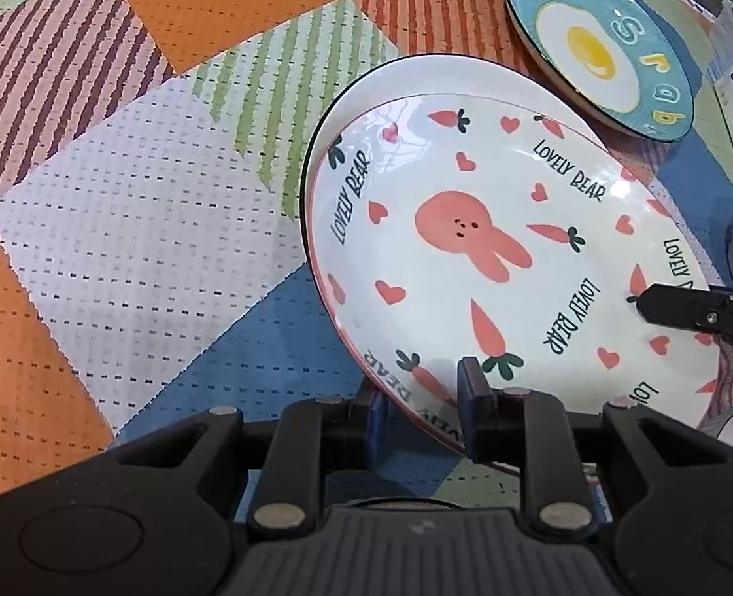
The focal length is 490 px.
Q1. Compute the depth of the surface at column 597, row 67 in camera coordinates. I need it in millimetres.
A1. 324 millimetres

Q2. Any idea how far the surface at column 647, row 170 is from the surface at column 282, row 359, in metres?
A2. 0.298 metres

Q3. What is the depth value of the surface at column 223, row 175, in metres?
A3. 0.219 metres

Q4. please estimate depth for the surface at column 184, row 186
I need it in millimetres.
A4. 211 millimetres

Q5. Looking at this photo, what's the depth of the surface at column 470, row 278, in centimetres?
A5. 20.2 centimetres

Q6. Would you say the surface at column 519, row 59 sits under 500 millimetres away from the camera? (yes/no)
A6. yes

